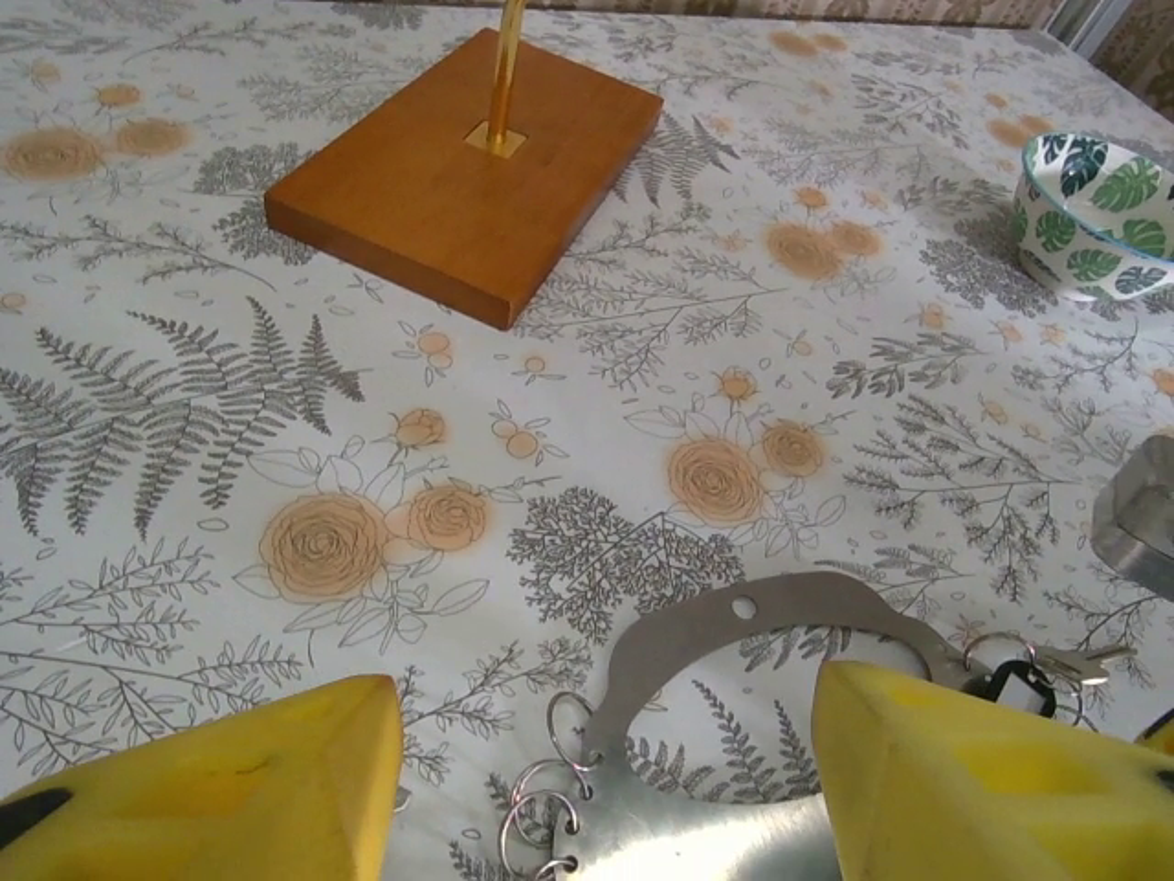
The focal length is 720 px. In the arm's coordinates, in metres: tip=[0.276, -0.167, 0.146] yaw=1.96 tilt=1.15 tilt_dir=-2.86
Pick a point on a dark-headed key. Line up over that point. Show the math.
Dark-headed key: at (1006, 683)
Spot straight below the gripper: (503, 867)
Error right in the picture ≈ 0.164 m
Error up in the picture ≈ 0.055 m
Picture right, in the arm's axes = (cos(yaw), sin(yaw)) = (cos(1.96), sin(1.96)) = (-0.379, 0.925)
Picture up, in the arm's axes = (-sin(yaw), cos(yaw)) = (-0.925, -0.379)
Move = error right × picture right + error up × picture up = 0.164 × (-0.379, 0.925) + 0.055 × (-0.925, -0.379) = (-0.113, 0.131) m
Goal = tip + move = (0.276, -0.167) + (-0.113, 0.131) = (0.163, -0.036) m
Distance to move = √((-0.113)² + 0.131²) = 0.173 m
Lined up before the move (within 0.02 m)? 0.173 ≥ 0.02, so no
